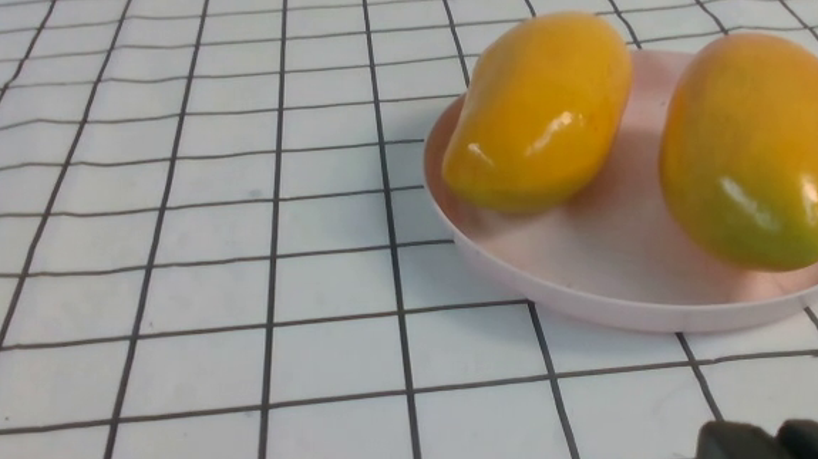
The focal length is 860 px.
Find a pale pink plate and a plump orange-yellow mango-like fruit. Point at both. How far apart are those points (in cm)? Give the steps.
Pale pink plate: at (606, 257), depth: about 33.1 cm
Plump orange-yellow mango-like fruit: at (546, 94), depth: about 32.1 cm
Difference across the image: about 6.5 cm
Depth difference = 33.1 - 32.1 = 1.0 cm
Total distance = sqrt(difference across the image^2 + depth difference^2) = sqrt(6.5^2 + 1.0^2) = 6.6 cm
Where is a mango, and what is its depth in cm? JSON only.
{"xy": [756, 142], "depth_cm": 28.5}
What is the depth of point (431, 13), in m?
0.504
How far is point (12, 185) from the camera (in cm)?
39.1
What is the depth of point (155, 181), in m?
0.389
